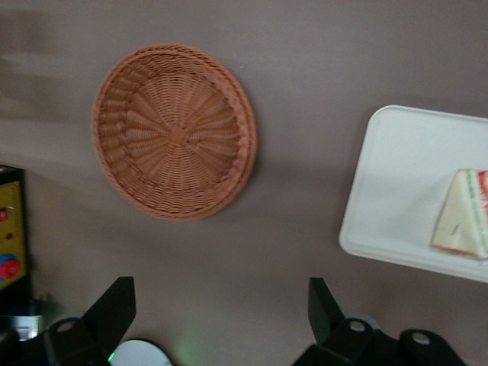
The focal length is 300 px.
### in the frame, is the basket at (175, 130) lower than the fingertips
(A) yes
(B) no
(B)

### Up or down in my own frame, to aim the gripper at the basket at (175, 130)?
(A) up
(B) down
(A)

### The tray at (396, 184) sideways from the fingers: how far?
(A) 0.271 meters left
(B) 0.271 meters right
(B)

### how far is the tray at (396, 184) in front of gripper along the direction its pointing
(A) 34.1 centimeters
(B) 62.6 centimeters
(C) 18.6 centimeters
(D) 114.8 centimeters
(A)

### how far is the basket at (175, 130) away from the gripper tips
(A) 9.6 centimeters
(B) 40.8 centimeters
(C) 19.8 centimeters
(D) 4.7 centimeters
(B)

